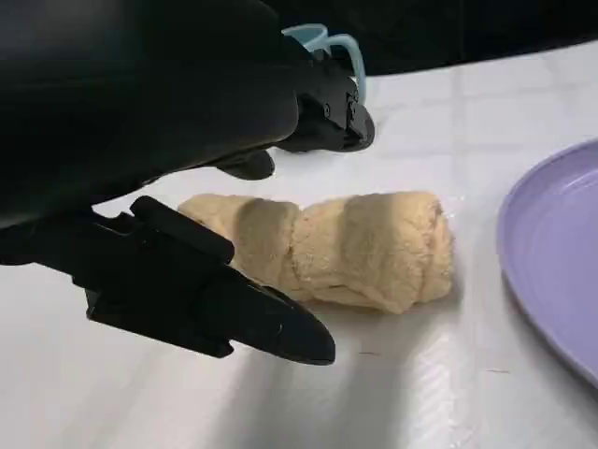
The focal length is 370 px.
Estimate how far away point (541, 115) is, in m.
0.298
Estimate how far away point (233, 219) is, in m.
0.207
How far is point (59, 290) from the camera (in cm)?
31.5
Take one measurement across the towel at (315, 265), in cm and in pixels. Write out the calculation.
True span ≈ 5.4 cm
Endpoints: (315, 203), (316, 302)
Span in pixels = √((316 - 315)² + (302 - 203)²) = 99 px
